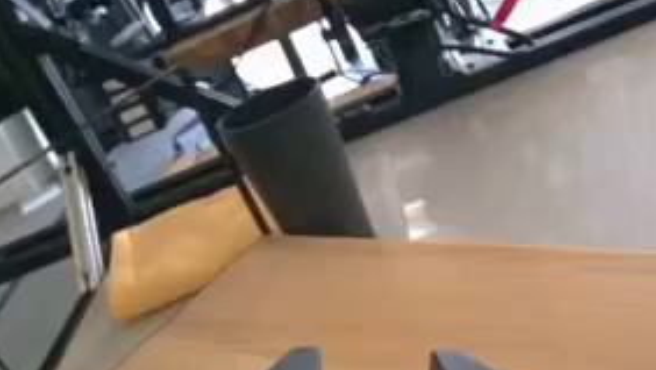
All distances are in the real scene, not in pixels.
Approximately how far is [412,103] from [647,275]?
1.571 ft

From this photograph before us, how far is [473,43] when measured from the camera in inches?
31.68

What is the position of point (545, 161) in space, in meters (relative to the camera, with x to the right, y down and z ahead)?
(0.165, -0.017, 0.577)

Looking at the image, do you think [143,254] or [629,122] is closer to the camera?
[629,122]

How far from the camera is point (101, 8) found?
207.2 cm

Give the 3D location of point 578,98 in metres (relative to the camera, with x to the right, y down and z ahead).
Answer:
(0.213, -0.072, 0.654)

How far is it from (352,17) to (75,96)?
318mm

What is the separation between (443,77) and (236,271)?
353 millimetres

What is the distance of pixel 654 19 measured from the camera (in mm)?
740

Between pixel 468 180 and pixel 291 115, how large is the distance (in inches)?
6.97

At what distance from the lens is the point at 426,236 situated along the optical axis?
55.3 centimetres

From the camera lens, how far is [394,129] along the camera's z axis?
777 millimetres

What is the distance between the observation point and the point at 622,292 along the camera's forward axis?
33.2 cm

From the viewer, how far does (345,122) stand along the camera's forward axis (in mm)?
810

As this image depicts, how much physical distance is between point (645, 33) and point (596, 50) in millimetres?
44

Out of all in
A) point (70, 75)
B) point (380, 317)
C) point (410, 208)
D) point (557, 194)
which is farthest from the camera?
point (70, 75)

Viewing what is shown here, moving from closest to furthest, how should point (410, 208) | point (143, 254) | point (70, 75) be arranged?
point (410, 208) → point (143, 254) → point (70, 75)

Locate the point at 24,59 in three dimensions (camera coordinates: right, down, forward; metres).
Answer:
(-0.305, -0.125, 0.770)

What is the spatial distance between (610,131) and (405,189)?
0.17 meters

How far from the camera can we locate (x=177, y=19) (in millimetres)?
2149

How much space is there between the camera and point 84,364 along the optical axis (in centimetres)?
59.8

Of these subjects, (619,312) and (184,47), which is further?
(184,47)

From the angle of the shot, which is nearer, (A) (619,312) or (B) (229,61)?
(A) (619,312)
